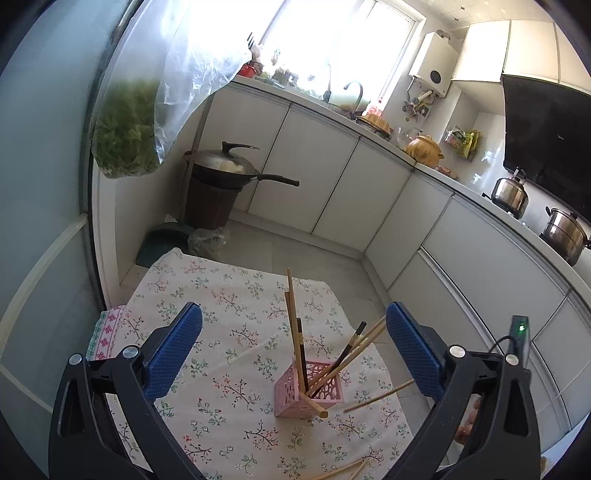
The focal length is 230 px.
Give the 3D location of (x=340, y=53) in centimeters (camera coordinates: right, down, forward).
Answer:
(34.9, -148.5, 132.1)

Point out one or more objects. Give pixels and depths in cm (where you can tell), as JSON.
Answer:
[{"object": "lidded wok", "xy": [225, 169], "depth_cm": 82.6}, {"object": "pink plastic holder", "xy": [308, 391]}]

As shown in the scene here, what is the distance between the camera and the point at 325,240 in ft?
4.687

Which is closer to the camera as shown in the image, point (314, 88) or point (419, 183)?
point (419, 183)

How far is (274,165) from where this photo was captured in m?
1.136

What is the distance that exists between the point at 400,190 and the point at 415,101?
0.870m

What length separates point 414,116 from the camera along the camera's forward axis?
4.915ft

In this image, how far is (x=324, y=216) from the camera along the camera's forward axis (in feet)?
4.362

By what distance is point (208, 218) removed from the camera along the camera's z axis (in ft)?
3.169

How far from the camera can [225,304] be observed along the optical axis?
1.497 feet

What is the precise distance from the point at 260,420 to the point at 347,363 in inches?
6.78

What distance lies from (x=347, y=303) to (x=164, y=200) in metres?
1.010

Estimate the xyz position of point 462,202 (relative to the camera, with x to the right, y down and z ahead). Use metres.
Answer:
(0.755, -0.178, 0.823)

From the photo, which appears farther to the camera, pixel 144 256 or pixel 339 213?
pixel 339 213

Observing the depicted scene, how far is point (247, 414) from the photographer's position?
11.16 inches

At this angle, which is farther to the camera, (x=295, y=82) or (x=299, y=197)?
(x=295, y=82)

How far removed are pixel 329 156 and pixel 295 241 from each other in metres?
0.559

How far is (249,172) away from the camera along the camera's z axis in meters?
0.914
